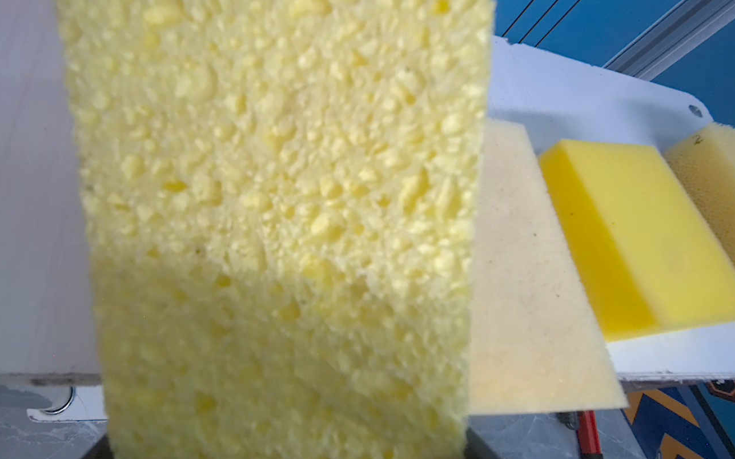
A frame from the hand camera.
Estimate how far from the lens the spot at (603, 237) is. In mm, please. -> 191mm
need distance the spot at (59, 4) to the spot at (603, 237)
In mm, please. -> 207mm
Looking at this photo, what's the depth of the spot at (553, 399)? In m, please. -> 0.145m
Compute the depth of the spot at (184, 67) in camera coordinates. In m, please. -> 0.059m
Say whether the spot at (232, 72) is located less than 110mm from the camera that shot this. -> yes
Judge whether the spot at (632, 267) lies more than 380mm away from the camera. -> no
